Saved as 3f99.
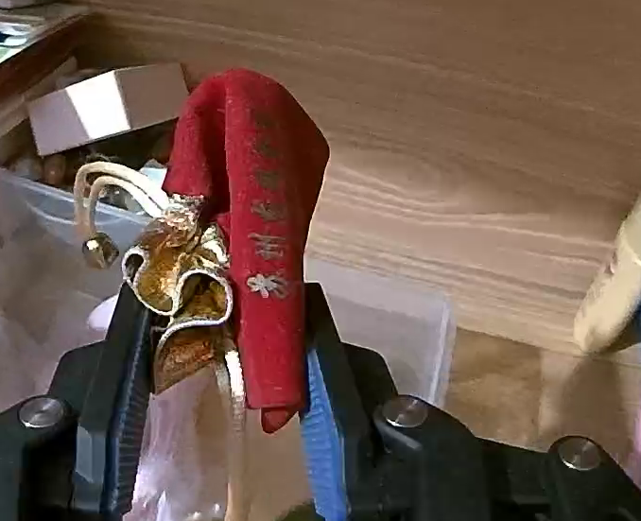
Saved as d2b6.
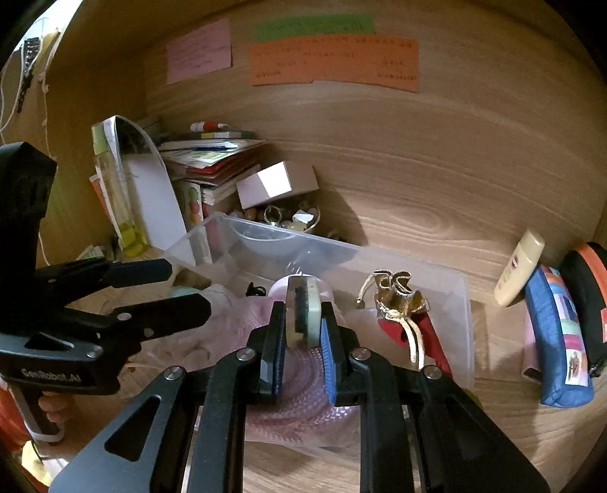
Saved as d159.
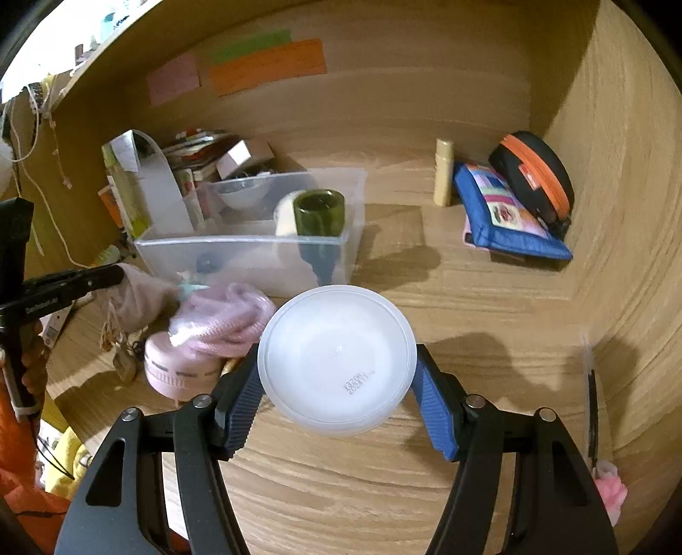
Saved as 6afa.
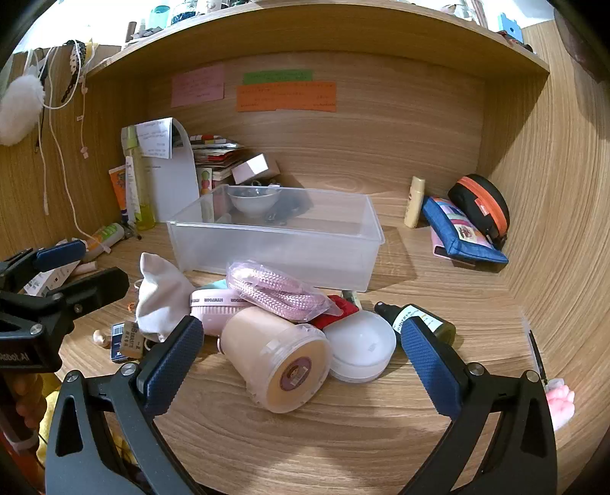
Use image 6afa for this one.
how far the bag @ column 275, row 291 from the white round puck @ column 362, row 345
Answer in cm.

It comes to 8.4 cm.

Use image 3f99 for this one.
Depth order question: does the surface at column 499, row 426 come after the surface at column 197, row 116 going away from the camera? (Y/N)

Y

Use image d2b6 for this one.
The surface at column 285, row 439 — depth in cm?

It's 7.5 cm away.

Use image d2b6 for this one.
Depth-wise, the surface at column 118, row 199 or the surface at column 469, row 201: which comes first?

The nearer one is the surface at column 469, row 201.

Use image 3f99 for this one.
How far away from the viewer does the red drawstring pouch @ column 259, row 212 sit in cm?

I'd say 10.9 cm.

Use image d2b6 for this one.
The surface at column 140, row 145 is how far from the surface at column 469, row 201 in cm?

About 39.4 cm apart.

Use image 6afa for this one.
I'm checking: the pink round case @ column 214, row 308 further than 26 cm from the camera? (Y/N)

N

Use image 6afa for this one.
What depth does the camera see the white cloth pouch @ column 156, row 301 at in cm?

Approximately 16.5 cm.

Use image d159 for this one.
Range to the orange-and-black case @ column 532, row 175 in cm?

The camera is 20.4 cm from the orange-and-black case @ column 532, row 175.

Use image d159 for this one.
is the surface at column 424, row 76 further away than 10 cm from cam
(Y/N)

Y

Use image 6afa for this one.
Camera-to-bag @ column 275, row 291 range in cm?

17.0 cm.

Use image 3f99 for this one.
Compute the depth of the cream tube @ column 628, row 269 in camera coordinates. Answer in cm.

I'd say 29.0 cm.

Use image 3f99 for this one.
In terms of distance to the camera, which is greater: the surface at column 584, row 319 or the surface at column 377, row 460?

Probably the surface at column 584, row 319.

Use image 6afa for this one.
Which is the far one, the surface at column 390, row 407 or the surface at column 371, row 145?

The surface at column 371, row 145, it's more distant.

